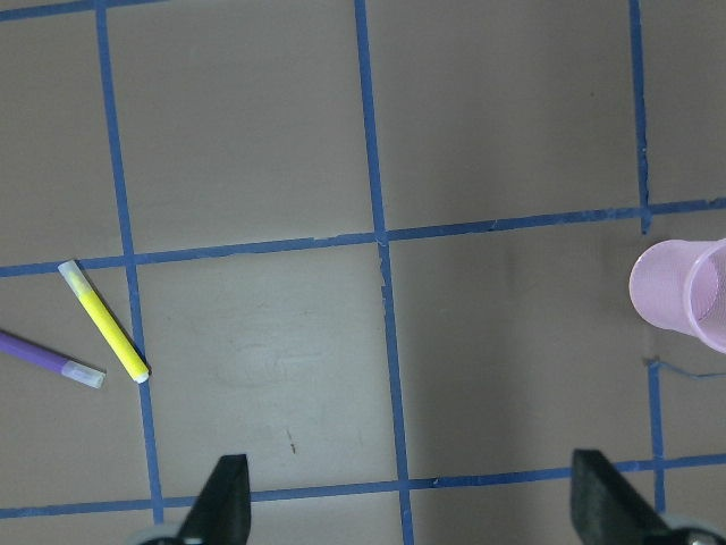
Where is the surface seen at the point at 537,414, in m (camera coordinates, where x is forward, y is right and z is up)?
(0.494, 0.159, -0.135)

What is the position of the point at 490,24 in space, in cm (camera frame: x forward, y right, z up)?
(47.3, 11.1, 22.3)

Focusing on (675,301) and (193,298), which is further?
(193,298)

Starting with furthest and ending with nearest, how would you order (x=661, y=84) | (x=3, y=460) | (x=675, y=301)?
(x=3, y=460) > (x=661, y=84) > (x=675, y=301)

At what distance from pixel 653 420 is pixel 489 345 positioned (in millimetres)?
170

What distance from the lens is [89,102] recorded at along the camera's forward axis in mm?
488

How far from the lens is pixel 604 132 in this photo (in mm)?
476

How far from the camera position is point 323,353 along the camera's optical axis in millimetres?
497

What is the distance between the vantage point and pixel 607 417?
0.493 m

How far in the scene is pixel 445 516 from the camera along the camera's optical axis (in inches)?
19.80

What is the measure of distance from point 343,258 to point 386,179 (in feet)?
0.272

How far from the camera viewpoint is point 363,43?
47.8 centimetres

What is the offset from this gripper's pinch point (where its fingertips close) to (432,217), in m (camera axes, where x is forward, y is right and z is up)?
(0.325, 0.048, 0.109)

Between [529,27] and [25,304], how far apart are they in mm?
538

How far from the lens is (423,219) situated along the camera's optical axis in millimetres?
486

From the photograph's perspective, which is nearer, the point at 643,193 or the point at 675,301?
the point at 675,301

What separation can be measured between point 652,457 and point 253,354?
39.0 centimetres

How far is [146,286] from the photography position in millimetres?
498

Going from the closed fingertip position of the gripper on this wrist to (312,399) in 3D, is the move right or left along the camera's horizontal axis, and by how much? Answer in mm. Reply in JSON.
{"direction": "left", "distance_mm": 65}

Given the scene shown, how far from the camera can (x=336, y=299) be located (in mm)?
493

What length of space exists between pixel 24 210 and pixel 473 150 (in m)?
0.427

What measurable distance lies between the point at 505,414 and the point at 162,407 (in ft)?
1.073

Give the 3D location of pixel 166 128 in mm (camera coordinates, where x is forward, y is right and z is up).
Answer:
(488, -188, 133)

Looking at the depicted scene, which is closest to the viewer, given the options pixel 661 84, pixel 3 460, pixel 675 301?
pixel 675 301

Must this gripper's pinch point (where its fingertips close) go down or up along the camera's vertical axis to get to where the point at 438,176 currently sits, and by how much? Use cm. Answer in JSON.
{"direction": "up", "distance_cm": 14.6}

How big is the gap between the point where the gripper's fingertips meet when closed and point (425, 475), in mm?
369

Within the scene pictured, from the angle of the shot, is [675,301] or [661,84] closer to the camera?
[675,301]
